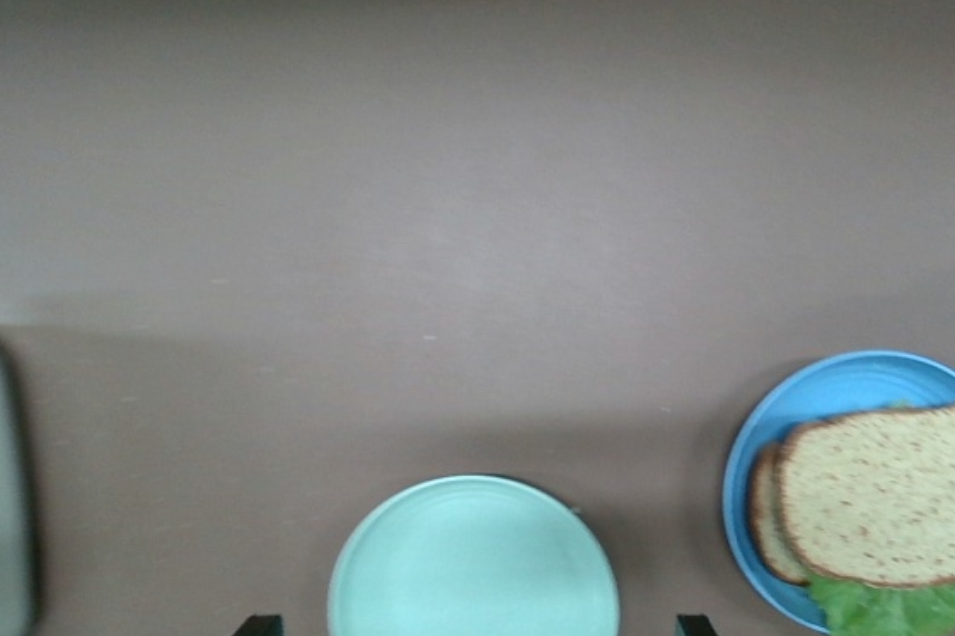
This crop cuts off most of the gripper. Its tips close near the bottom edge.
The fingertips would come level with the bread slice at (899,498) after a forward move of 24.2 centimeters.
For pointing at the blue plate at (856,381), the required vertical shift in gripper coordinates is up.
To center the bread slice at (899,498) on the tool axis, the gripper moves 24.3 centimeters to the right and 3.4 centimeters down.
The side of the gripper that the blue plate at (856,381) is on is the right.
